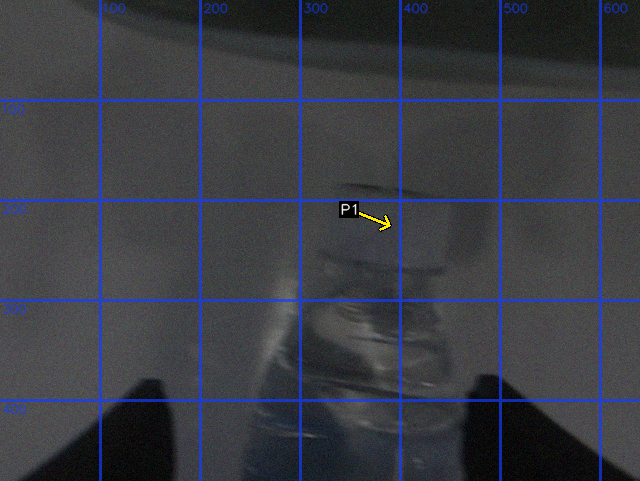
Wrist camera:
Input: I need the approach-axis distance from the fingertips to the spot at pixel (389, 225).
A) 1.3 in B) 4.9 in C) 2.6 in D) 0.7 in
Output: A
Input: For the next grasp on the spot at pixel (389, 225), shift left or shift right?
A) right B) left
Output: A
